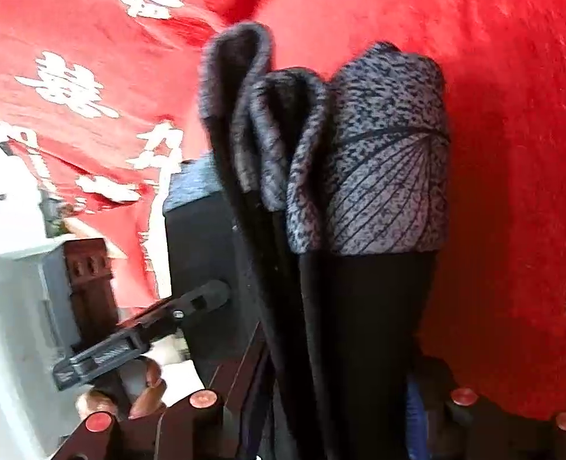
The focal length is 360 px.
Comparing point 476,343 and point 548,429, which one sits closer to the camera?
point 548,429

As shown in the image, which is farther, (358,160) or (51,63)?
(51,63)

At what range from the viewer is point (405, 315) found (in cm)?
8.4

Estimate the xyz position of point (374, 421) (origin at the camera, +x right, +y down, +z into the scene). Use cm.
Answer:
(2.4, 5.4, 8.8)

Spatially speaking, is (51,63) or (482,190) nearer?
(482,190)

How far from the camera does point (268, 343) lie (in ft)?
0.32

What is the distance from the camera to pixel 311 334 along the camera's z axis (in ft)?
0.29

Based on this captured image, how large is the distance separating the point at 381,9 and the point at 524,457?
208mm

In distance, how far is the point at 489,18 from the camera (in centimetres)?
10.7

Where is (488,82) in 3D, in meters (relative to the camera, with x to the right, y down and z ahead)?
(0.077, -0.058, 0.113)

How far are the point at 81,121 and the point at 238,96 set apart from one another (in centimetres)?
74.2

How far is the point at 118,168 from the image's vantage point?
0.99 metres

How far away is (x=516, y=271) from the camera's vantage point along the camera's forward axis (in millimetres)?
109

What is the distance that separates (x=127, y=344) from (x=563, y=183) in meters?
0.25

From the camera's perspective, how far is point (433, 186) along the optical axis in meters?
0.08

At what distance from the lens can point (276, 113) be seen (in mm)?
88

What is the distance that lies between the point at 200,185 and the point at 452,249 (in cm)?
14.4

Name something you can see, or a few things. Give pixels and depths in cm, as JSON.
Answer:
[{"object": "pants", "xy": [370, 308], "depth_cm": 8.4}, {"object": "red blanket", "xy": [544, 73], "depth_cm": 9.1}]
